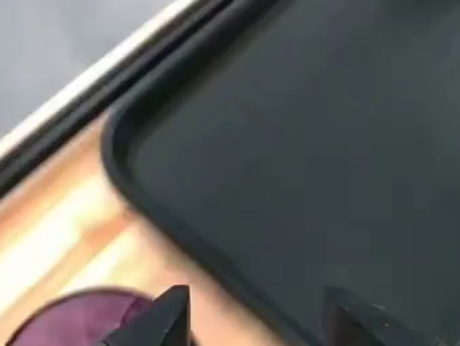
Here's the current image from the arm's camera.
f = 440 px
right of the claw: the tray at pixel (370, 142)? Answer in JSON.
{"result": true}
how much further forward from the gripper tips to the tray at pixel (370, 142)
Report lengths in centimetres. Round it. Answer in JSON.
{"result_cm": 30}
